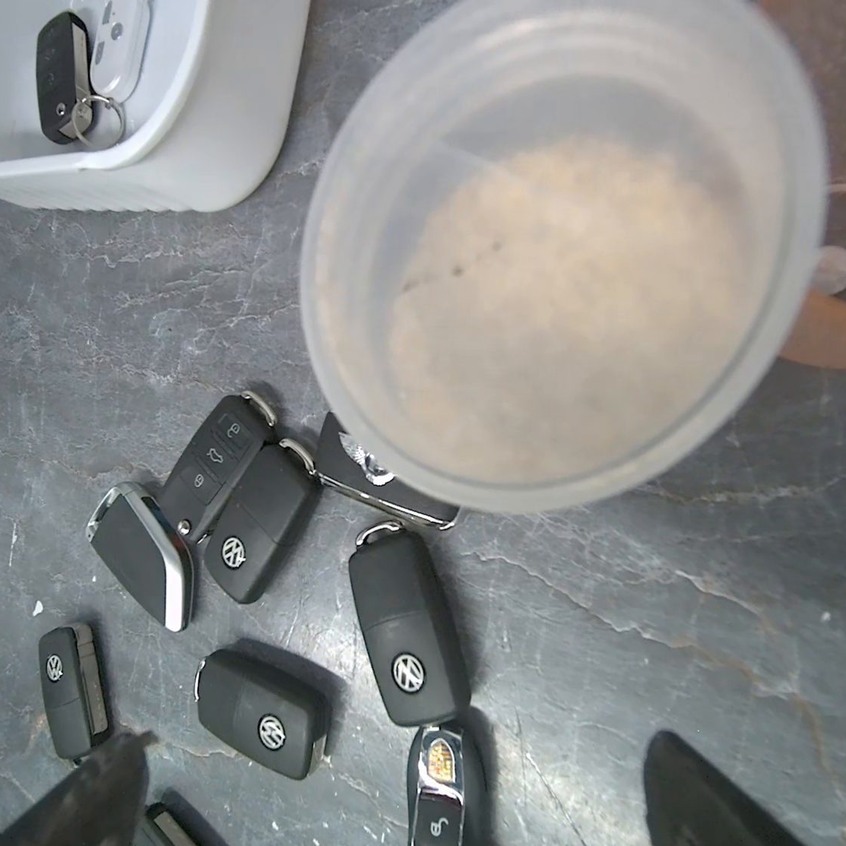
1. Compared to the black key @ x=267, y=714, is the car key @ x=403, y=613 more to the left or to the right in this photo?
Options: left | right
right
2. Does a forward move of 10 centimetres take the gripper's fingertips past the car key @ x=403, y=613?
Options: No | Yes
Yes
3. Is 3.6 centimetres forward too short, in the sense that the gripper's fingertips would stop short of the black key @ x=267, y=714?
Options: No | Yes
Yes
